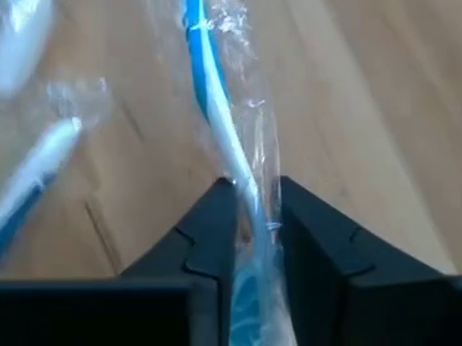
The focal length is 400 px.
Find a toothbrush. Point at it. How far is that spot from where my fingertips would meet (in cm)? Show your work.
Where the fingertips would meet: at (258, 189), depth ~ 10.9 cm
Toothbrush: at (33, 177), depth ~ 12.6 cm
Ahead = object depth - fingertip depth = 12.6 - 10.9 = 1.7 cm
Right of the fingertips ~ -6.9 cm
Down from the fingertips ~ -0.1 cm
Distance = sqrt(ahead**2 + right**2 + down**2) = sqrt(1.7**2 + (-6.9)**2 + (-0.1)**2) = 7.1 cm
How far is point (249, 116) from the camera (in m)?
0.123
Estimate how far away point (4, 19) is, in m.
0.126
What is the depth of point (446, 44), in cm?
12.1
